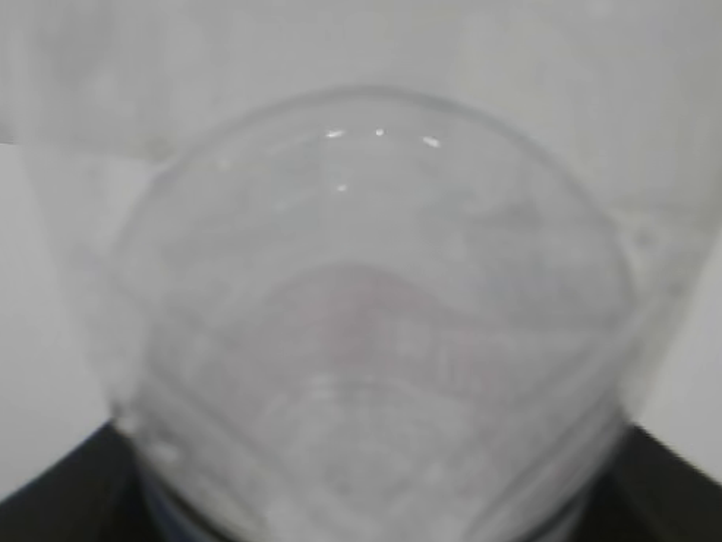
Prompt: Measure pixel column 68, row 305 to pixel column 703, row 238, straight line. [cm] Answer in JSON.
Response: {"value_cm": 32.0}

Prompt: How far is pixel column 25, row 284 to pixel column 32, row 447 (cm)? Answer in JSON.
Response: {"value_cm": 9.1}

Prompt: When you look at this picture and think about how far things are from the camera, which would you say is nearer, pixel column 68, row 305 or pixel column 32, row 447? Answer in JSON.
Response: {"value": "pixel column 32, row 447"}

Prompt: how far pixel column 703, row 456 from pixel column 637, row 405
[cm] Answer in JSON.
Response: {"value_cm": 3.1}

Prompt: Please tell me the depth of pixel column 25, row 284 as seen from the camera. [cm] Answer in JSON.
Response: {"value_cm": 34.5}

